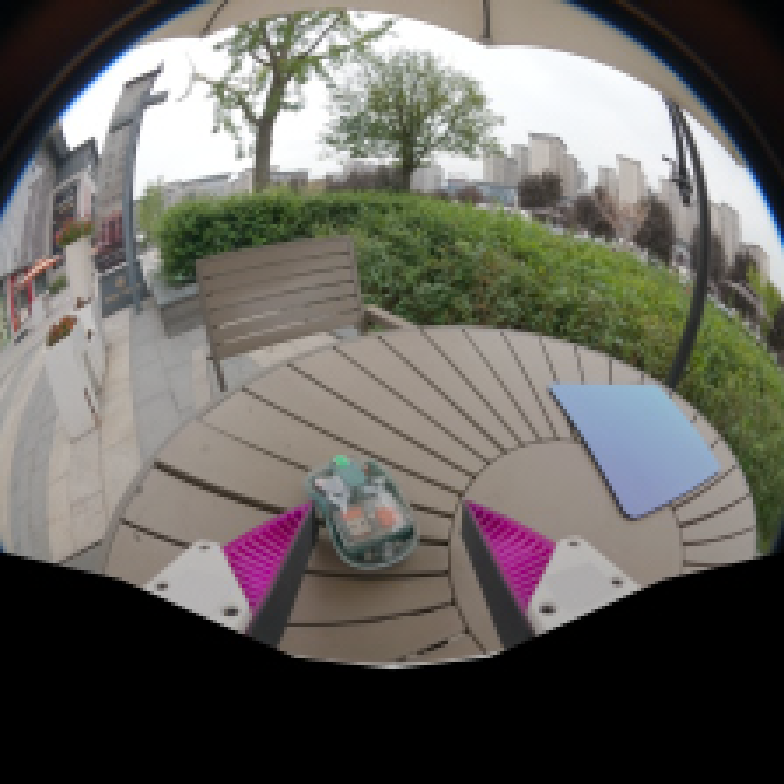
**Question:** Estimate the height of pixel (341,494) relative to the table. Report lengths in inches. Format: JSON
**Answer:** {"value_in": 1.2}

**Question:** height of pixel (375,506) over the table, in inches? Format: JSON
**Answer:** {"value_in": 1.2}

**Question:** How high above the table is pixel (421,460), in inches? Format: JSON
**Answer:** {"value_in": 0.0}

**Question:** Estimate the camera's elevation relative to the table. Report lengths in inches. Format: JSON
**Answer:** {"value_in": 7.7}

